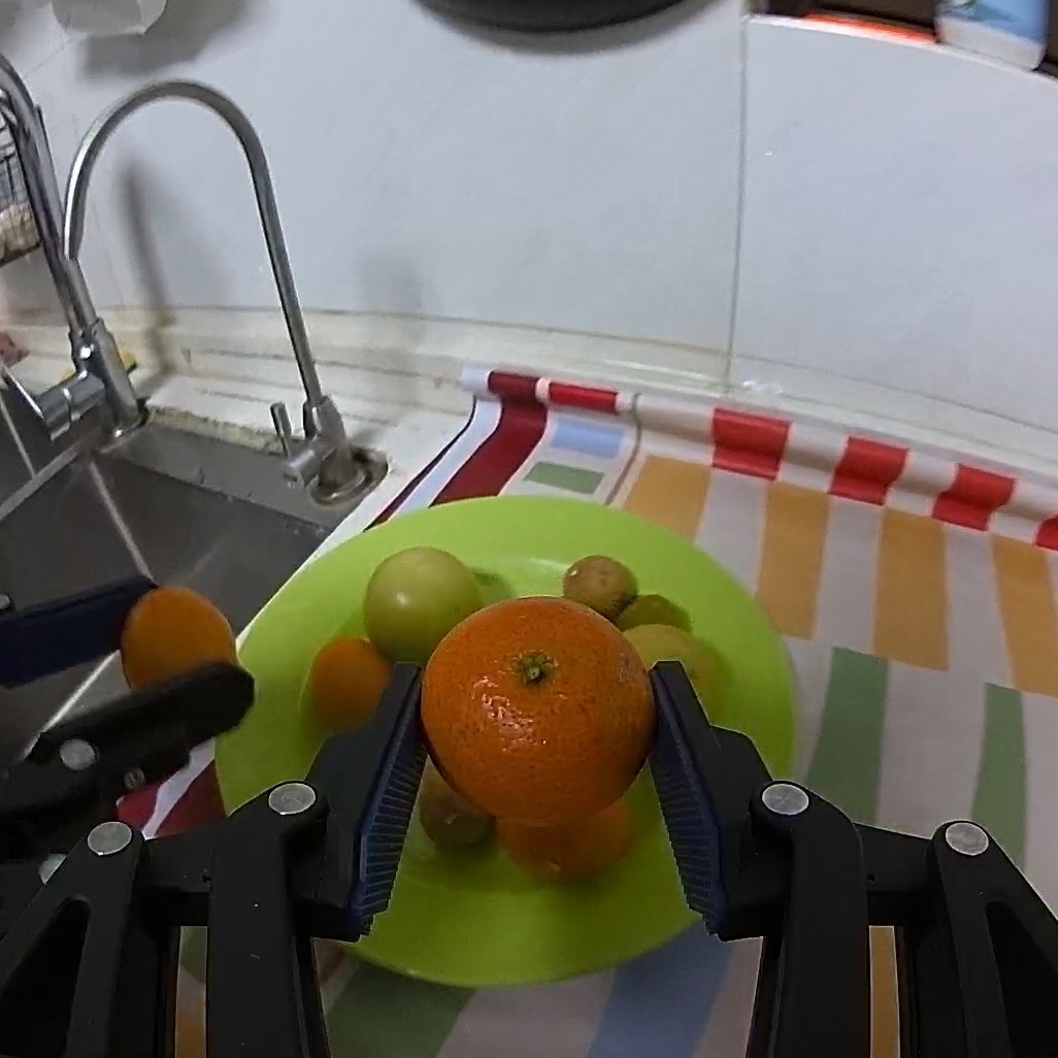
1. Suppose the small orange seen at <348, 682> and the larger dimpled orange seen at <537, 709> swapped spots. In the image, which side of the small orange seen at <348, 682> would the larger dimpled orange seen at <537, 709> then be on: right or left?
left
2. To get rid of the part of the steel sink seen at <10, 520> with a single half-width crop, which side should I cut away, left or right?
left
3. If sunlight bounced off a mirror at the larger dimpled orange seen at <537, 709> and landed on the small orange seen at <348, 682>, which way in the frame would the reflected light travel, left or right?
left
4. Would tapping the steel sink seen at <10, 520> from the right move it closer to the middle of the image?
no
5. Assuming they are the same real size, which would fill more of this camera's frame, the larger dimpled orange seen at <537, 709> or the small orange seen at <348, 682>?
the larger dimpled orange
